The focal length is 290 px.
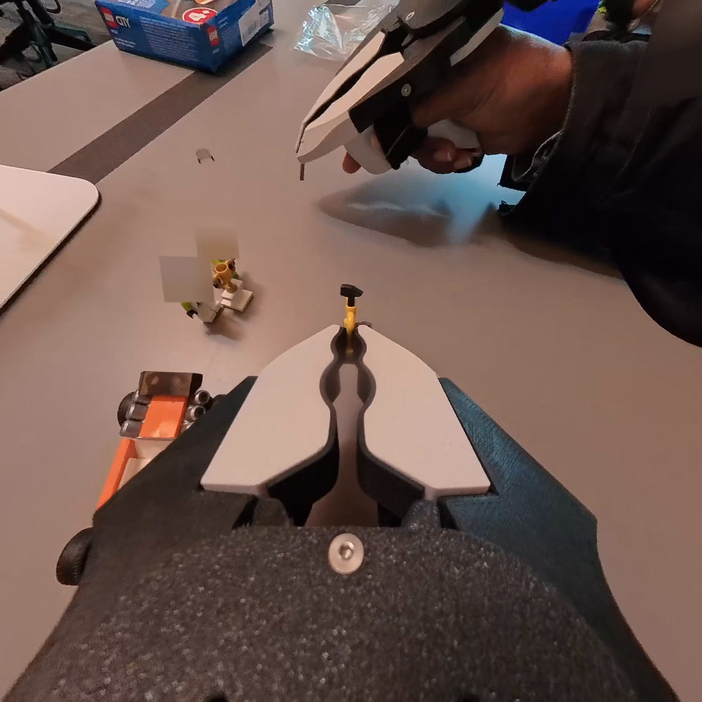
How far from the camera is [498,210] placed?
26.7 centimetres

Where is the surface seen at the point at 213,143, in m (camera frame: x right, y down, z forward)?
(-0.136, -0.206, 0.291)

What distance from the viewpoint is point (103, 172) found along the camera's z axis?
263mm

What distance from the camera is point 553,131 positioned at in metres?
0.209

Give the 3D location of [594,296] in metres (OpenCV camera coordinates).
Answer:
(0.187, -0.042, 0.226)

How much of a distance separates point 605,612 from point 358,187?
11.75 inches

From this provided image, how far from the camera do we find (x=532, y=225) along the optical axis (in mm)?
258

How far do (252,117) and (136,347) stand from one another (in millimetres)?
282

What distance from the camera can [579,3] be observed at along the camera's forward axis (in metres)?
0.400

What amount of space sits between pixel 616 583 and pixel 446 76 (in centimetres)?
29.1

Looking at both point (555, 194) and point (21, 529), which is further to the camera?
point (555, 194)

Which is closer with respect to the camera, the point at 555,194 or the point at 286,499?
the point at 286,499

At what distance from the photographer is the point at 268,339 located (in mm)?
195

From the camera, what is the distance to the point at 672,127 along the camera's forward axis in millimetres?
175

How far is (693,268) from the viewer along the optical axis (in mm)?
209

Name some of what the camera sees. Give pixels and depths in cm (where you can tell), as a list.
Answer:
- orange lego car (159, 414): 14.3 cm
- minifigure group (224, 292)
- clear plastic bag (334, 30)
- blue lego box (182, 26): 32.1 cm

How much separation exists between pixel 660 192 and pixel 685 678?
26.2 centimetres
